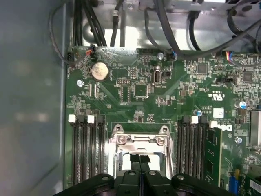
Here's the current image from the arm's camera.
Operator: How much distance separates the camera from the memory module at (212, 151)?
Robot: 0.179 meters from the camera.
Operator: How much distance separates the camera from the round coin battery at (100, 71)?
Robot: 0.189 meters from the camera.
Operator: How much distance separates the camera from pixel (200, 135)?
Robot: 0.195 meters from the camera.
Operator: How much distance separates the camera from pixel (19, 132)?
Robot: 0.113 meters from the camera.
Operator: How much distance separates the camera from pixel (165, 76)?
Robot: 0.197 meters from the camera.
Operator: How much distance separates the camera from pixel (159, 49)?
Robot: 0.199 meters from the camera.
